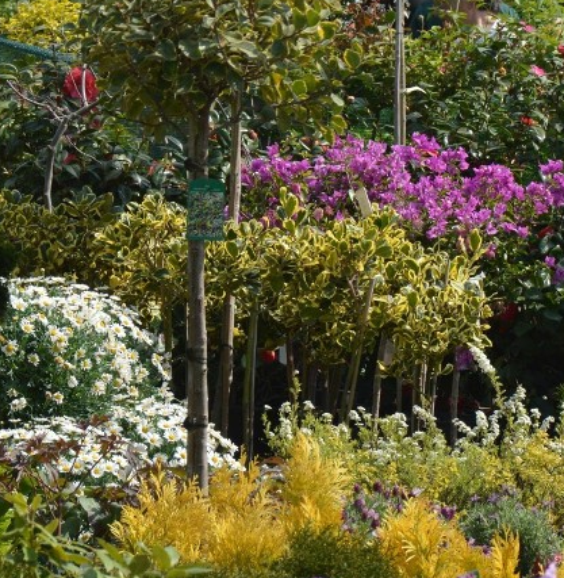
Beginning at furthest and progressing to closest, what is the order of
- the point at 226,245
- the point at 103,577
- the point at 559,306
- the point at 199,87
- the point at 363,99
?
the point at 363,99, the point at 559,306, the point at 226,245, the point at 199,87, the point at 103,577

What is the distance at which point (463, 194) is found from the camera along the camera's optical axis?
1220 cm

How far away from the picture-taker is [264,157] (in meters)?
12.4

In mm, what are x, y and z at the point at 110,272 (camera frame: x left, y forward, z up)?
(562, 11011, 53)

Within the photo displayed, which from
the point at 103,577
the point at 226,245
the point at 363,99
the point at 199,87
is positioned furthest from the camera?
the point at 363,99

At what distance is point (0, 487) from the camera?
6932 mm

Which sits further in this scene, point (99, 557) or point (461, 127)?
point (461, 127)

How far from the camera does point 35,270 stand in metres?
11.1

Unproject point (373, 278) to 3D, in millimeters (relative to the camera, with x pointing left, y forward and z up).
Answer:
(-273, 10022, 32)

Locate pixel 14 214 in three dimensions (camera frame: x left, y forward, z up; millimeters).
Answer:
(909, 11412, 253)

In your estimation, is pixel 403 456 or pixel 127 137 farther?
pixel 127 137

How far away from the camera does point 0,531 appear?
7874mm

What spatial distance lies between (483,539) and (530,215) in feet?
16.2

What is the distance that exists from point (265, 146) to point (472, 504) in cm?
529

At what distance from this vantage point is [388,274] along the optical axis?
33.4 ft

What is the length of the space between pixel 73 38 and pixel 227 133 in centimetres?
93

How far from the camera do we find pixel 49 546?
222 inches

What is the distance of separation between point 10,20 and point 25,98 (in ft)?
12.9

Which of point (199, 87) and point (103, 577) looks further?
point (199, 87)

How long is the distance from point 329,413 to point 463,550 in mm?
3771

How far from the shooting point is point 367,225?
10606 millimetres

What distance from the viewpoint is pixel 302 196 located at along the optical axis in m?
11.8

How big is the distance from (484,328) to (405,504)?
3251 mm
